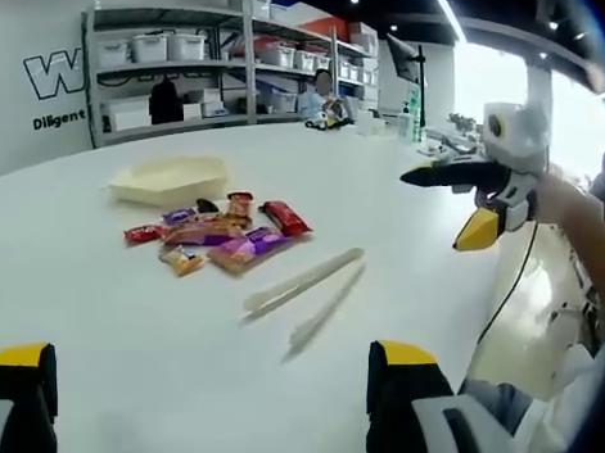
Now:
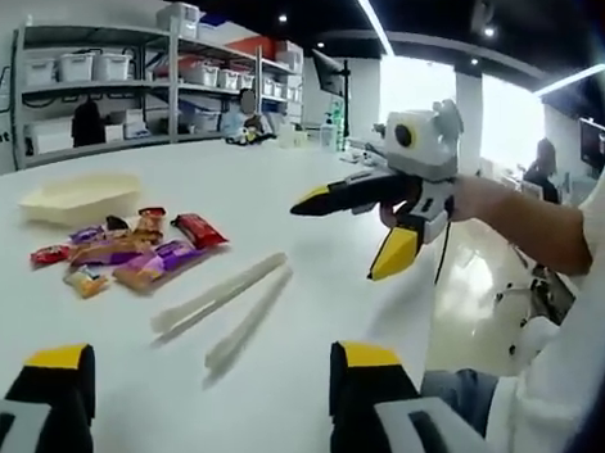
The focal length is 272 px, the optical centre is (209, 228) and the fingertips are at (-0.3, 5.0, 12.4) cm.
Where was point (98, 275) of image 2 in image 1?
[193, 255]
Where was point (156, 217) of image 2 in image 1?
[244, 202]
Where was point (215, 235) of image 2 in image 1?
[300, 224]
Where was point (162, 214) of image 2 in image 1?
[250, 200]
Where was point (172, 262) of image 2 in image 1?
[262, 247]
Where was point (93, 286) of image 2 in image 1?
[188, 265]
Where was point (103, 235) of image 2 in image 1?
[195, 217]
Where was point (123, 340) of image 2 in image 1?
[214, 317]
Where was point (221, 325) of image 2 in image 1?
[303, 308]
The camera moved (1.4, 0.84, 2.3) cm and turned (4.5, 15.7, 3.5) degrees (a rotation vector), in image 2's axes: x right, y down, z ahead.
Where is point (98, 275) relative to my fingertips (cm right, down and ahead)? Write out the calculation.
In image 1: (193, 255)
Lens distortion: too large to triangulate
Depth by eye ≈ 22.4 cm
Right of the camera ≈ -9.9 cm
Down from the camera ≈ 4.2 cm
From the fingertips = (right, down, depth) - fingertips = (-9.9, 4.2, 22.4) - (-0.3, 5.0, 12.4) = (-9.6, -0.8, 10.0) cm
Between the fingers? no
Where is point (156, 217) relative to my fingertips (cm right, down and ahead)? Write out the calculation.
In image 1: (244, 202)
Lens distortion: too large to triangulate
Depth by eye ≈ 34.1 cm
Right of the camera ≈ -6.9 cm
Down from the camera ≈ -1.4 cm
From the fingertips = (right, down, depth) - fingertips = (-6.9, -1.4, 34.1) - (-0.3, 5.0, 12.4) = (-6.6, -6.4, 21.7) cm
Between the fingers? no
